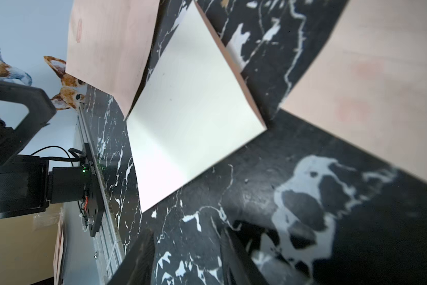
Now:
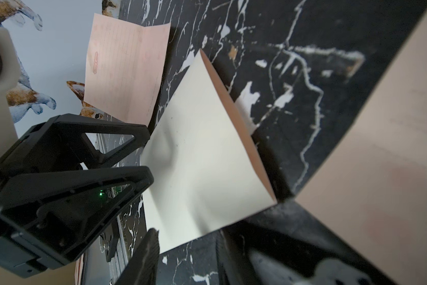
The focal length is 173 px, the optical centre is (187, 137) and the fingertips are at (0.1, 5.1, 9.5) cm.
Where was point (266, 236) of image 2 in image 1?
[252, 158]
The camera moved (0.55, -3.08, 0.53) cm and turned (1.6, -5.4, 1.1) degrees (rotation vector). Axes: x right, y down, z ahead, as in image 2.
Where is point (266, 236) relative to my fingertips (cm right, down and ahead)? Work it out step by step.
In image 1: (252, 158)
Lens distortion: small
Without the rotation = (252, 158) rotated by (-1.6, 5.4, -1.1) degrees = (272, 162)
Disparity in y = 162 − 236 = -74 px
Pixels from centre = 162 − 137 = 25 px
Depth = (focal length × move down − pixels from centre × move ahead) / disparity = (173 × (-3.08) − 25 × 0.53) / (-74) = (-532.84 − 13.25) / (-74) = -546.09 / (-74) = 7.4 cm
Right of the camera ≈ 3.4 cm
Down from the camera ≈ 4.0 cm
Offset = (right, down, depth) − fingertips = (3.4, 4.0, 7.4) − (0.1, 5.1, 9.5) = (3.3, -1.1, -2.1) cm
Between the fingers? no
